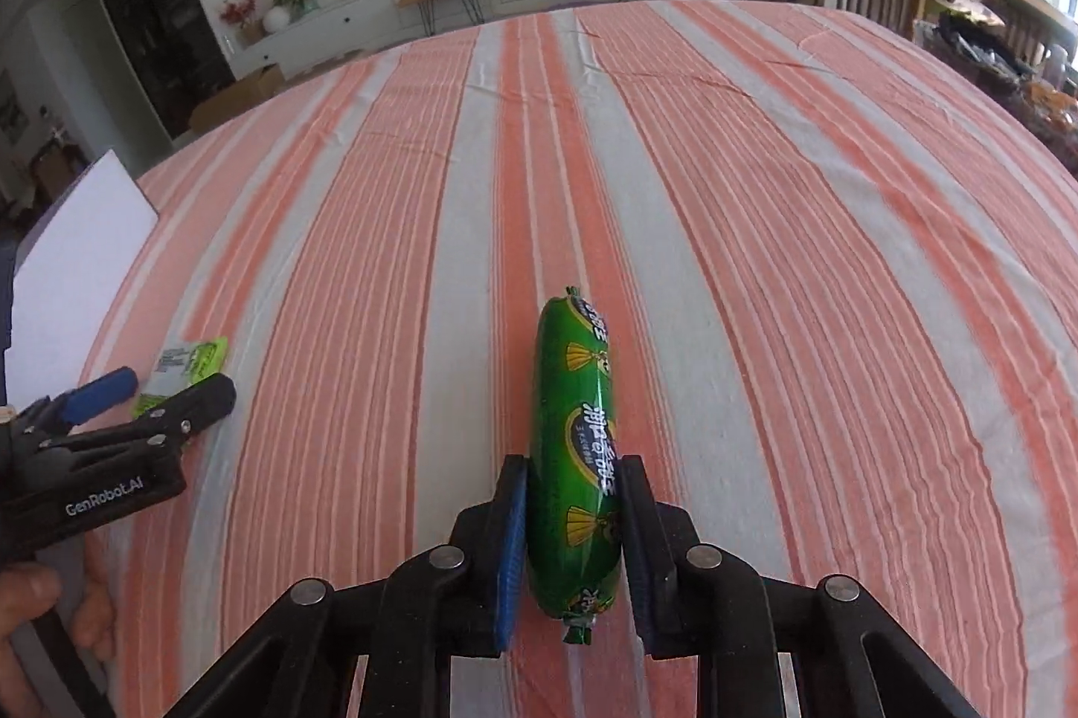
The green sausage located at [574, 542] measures 2 centimeters across.
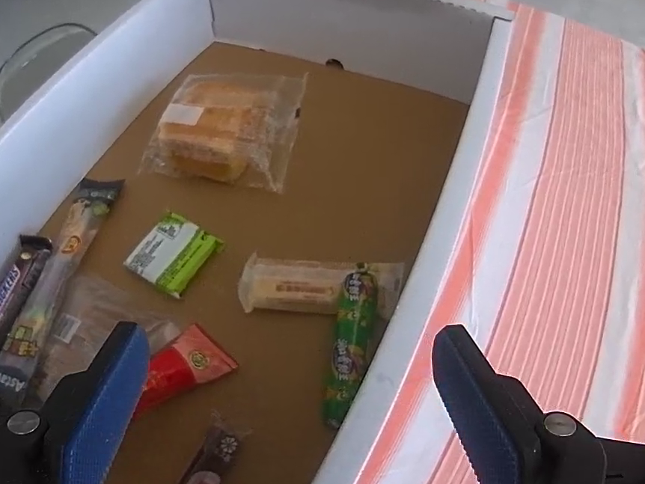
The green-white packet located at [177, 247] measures 5 centimeters across.
